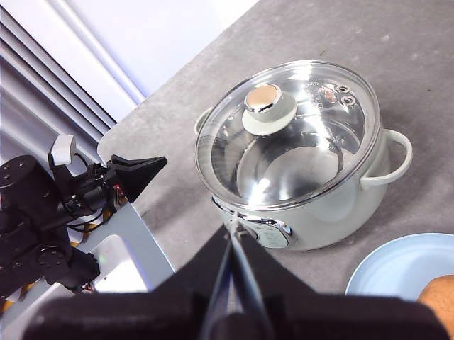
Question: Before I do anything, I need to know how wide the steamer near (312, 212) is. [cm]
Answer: Roughly 22.7 centimetres.

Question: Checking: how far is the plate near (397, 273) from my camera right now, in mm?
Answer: Roughly 380 millimetres.

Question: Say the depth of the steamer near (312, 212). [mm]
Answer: Roughly 354 millimetres.

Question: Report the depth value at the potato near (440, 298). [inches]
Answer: Roughly 12.1 inches.

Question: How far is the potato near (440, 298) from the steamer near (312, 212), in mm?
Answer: Roughly 142 millimetres.

